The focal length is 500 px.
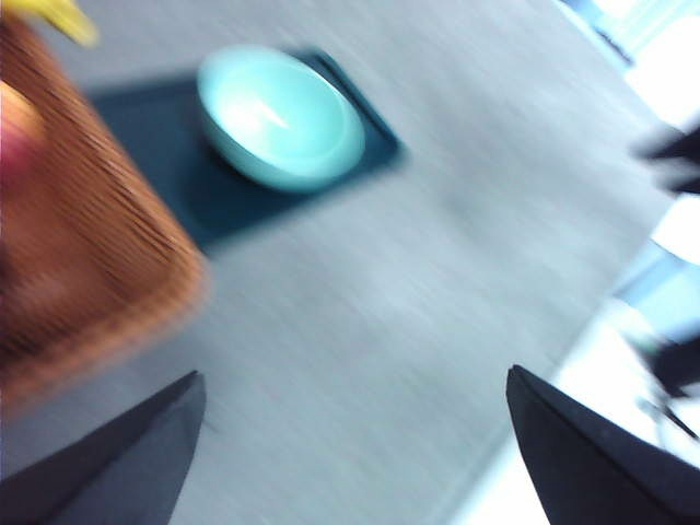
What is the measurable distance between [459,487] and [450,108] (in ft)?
1.387

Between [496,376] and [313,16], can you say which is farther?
[313,16]

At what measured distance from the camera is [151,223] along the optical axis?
0.294 meters

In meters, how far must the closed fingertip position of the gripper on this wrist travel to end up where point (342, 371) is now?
0.252

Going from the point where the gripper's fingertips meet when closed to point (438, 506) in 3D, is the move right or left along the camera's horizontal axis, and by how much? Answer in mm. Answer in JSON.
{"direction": "right", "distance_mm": 55}

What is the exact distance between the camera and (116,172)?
0.299 m

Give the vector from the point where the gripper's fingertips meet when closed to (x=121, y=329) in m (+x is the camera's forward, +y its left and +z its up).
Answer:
(0.130, 0.121, -0.004)

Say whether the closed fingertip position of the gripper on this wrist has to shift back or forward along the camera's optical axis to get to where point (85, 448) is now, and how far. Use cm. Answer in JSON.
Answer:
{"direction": "back", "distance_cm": 3.8}

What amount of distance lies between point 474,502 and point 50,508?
353mm

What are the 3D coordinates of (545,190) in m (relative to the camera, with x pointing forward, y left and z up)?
(0.602, -0.226, 0.088)

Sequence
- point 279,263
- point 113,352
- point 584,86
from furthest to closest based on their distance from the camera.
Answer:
point 584,86 > point 279,263 > point 113,352

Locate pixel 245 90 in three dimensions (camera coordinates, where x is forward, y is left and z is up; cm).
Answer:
(41.6, 9.4, 14.5)

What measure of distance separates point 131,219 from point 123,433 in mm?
237

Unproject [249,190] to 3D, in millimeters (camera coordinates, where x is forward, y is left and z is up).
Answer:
(409, 89, 60)

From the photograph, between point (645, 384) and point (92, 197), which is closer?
point (92, 197)

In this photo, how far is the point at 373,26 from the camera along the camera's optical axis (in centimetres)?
61.4

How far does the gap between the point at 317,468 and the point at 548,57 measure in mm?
730

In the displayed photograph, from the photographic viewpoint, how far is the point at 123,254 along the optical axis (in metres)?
0.309

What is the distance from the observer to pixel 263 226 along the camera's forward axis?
0.400 metres

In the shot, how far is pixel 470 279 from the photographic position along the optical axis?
1.559ft

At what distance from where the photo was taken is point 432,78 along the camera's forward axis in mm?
617

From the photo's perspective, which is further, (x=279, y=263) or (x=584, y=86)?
(x=584, y=86)

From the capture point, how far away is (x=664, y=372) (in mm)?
505

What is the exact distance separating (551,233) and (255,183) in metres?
0.343

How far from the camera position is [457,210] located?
51.6 cm

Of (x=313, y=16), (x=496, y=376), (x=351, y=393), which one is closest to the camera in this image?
(x=351, y=393)

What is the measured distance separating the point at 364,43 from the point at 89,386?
0.476 meters
